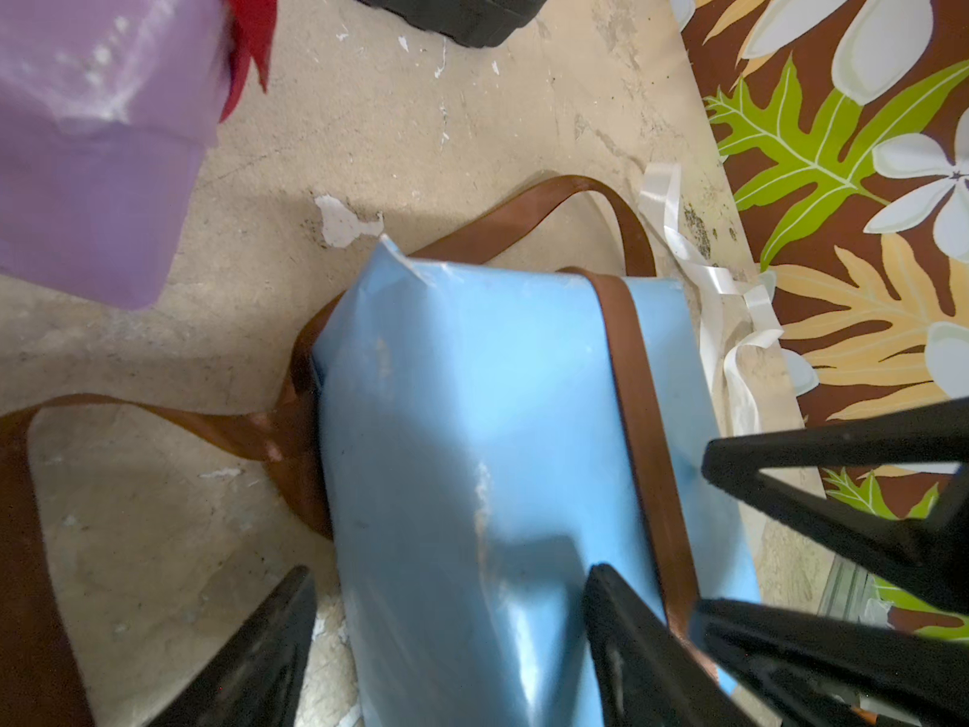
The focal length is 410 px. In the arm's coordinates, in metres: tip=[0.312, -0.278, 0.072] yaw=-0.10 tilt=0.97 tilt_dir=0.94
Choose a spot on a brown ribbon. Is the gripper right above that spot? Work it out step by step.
Brown ribbon: pixel (0, 642)
Spot straight below the gripper: (456, 590)
Offset right in the image ≈ -0.082 m
Offset up in the image ≈ -0.009 m
Image right, in the arm's axes = (cos(yaw), sin(yaw)) = (cos(-0.10), sin(-0.10)) = (0.995, -0.100)
Image up, in the arm's axes = (-sin(yaw), cos(yaw)) = (0.100, 0.995)
Move = offset right * image right + offset up * image up = -0.082 * (0.995, -0.100) + (-0.009) * (0.100, 0.995) = (-0.082, -0.001) m
Target = tip + move = (0.312, -0.278) + (-0.082, -0.001) = (0.230, -0.279) m
Length of the move = sqrt((-0.082)^2 + (-0.001)^2) = 0.082 m
Lined up (within 0.02 m)? 0.082 >= 0.02, so no
